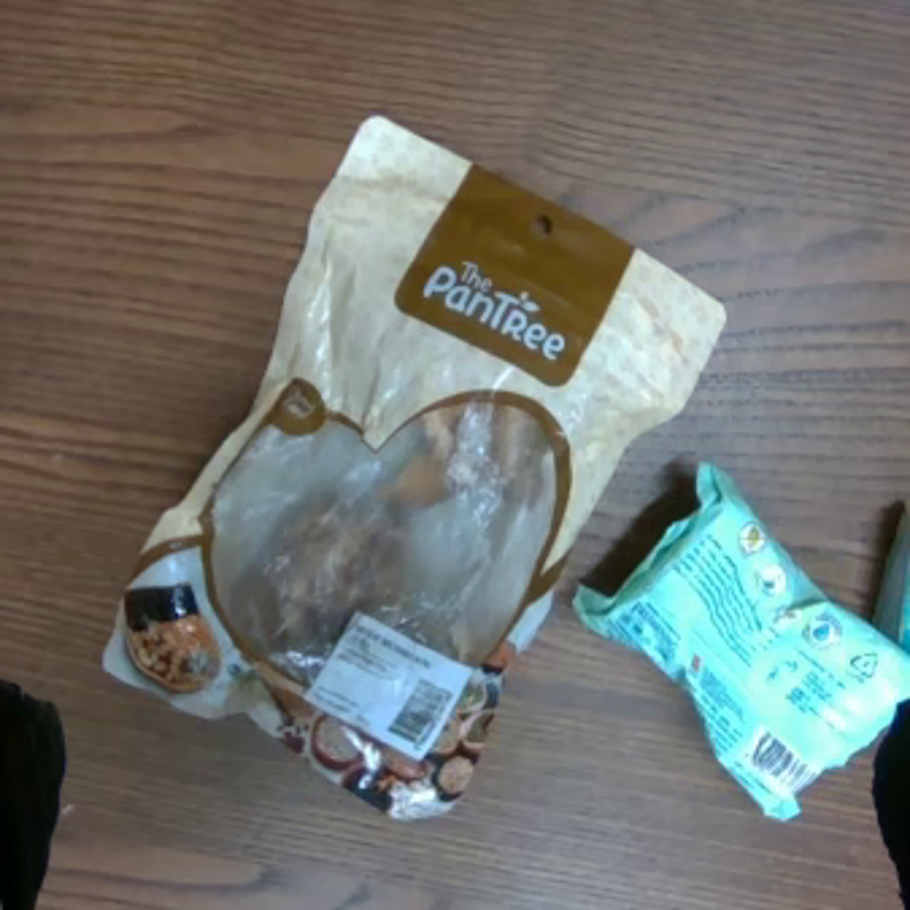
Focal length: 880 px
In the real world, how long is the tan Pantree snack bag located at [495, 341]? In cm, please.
22 cm
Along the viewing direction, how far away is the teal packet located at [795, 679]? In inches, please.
12 in
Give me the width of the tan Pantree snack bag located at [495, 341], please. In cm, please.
13 cm
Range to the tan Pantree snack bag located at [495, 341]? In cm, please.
31 cm
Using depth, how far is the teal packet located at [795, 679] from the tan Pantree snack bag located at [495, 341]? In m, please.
0.16 m
